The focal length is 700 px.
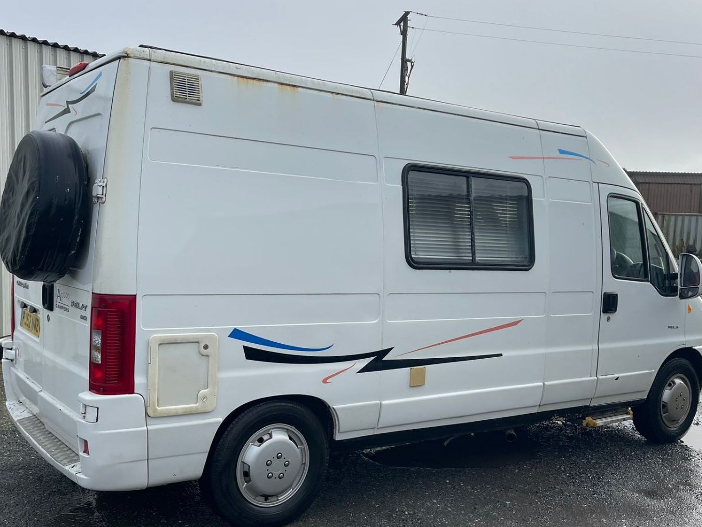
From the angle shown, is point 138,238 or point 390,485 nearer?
point 138,238

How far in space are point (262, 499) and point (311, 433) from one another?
1.55 feet

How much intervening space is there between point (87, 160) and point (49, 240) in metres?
0.50

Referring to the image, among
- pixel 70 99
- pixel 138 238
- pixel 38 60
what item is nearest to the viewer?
pixel 138 238

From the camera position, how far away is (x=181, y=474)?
12.2ft

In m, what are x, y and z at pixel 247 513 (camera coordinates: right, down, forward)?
(-0.60, 1.44, 3.96)

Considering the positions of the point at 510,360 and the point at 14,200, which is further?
the point at 510,360

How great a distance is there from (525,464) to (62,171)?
4021mm

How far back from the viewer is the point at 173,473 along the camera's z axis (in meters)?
3.70

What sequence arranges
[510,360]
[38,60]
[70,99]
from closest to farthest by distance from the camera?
[70,99]
[510,360]
[38,60]

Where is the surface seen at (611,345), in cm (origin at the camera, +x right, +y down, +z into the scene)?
(213, 67, 567)

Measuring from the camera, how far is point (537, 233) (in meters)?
5.17

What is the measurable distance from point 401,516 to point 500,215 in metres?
2.18

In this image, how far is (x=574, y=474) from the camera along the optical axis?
17.5ft

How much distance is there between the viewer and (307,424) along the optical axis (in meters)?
4.16

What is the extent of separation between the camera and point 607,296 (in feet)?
18.3

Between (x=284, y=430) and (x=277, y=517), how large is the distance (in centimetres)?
52

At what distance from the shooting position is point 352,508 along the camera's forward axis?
4.49m

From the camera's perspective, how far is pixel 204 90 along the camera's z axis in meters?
3.80

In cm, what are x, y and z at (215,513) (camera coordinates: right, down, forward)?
(-77, 142, 393)

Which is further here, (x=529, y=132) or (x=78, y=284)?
(x=529, y=132)

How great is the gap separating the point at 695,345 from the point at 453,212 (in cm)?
311

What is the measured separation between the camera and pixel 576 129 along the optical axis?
558 centimetres
